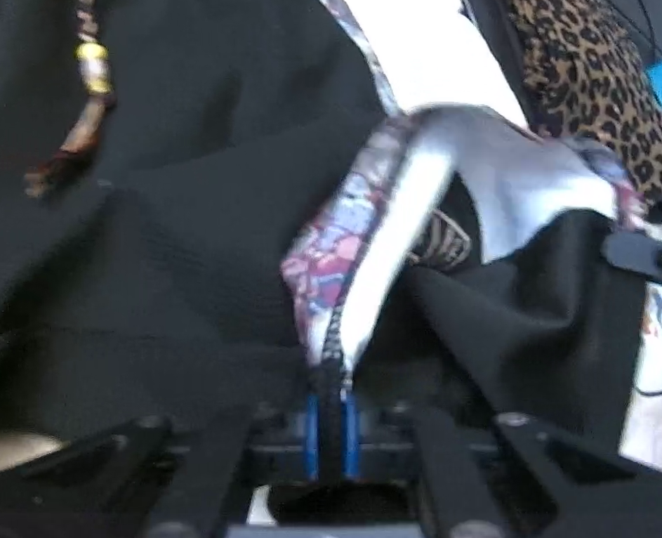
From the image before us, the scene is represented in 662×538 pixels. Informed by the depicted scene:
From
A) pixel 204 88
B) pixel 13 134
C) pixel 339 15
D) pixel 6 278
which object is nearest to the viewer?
pixel 6 278

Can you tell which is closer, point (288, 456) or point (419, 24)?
point (288, 456)

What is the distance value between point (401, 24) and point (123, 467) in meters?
0.38

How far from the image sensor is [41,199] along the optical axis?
0.17 metres

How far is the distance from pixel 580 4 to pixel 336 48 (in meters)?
0.28

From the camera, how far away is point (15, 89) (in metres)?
0.18

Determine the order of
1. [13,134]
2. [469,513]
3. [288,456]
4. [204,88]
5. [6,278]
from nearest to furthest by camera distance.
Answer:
[469,513]
[288,456]
[6,278]
[13,134]
[204,88]

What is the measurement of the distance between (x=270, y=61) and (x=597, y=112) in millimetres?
264

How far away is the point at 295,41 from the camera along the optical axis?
252 millimetres

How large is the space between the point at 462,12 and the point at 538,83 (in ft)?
0.38

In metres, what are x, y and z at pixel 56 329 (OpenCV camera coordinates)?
(-0.097, 0.022, 0.164)

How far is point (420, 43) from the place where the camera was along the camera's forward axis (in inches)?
14.45

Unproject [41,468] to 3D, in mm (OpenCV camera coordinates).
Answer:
(-48, 33, 72)

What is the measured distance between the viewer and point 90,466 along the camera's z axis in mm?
79

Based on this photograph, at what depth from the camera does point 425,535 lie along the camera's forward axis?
0.06m

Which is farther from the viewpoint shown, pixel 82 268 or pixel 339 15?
pixel 339 15

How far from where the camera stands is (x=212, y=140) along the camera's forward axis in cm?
23.0

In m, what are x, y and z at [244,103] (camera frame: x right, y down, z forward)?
(-0.043, -0.082, 0.245)

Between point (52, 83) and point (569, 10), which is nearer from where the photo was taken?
point (52, 83)

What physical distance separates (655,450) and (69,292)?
38.2cm

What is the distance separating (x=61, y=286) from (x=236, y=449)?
11.6cm

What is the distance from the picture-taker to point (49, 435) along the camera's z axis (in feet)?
0.50

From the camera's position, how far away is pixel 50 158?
185mm
